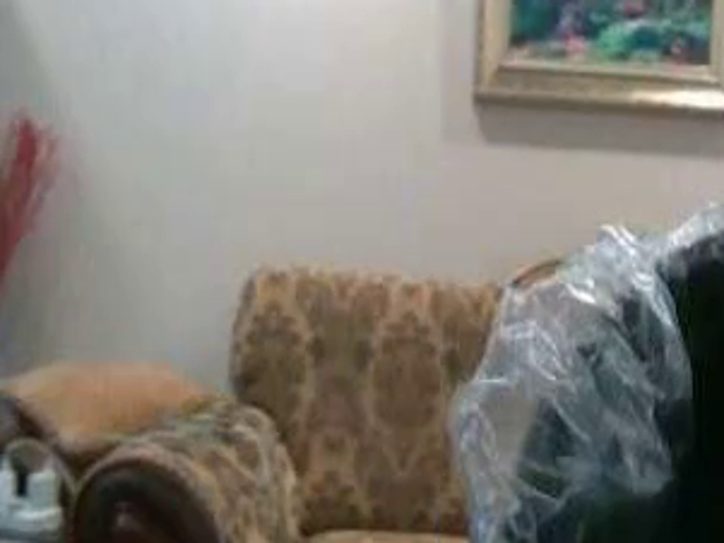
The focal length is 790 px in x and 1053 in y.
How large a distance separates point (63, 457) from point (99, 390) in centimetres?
22.6

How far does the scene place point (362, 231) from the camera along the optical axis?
246.8 cm

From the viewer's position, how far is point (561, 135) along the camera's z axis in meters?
2.404

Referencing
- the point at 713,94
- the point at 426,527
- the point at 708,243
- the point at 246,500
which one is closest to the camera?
the point at 708,243

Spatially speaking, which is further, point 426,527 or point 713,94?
point 713,94

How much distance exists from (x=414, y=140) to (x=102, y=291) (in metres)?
1.039

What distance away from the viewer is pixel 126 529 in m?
1.572

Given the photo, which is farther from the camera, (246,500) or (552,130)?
(552,130)

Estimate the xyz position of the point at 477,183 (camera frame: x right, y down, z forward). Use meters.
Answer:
(0.365, -0.205, 2.431)

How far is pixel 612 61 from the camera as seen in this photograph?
7.844 ft

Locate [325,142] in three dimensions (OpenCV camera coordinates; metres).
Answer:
(-0.102, -0.296, 2.485)

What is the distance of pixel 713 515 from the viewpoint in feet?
0.827

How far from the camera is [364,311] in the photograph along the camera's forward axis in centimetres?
217.0

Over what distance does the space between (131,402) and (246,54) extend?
90.7cm

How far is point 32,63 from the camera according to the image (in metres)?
2.587

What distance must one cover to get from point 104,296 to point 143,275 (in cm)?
13.2

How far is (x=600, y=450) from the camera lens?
0.662 ft

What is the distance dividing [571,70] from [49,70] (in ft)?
5.287

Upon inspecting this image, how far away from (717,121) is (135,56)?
1805 millimetres

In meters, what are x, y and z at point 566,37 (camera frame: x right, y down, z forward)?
(0.637, -0.543, 2.410)

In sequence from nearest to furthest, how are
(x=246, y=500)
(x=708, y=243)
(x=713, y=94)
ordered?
(x=708, y=243) → (x=246, y=500) → (x=713, y=94)

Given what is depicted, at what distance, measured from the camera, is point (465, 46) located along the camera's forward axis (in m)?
2.441

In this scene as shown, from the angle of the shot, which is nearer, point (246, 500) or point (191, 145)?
point (246, 500)
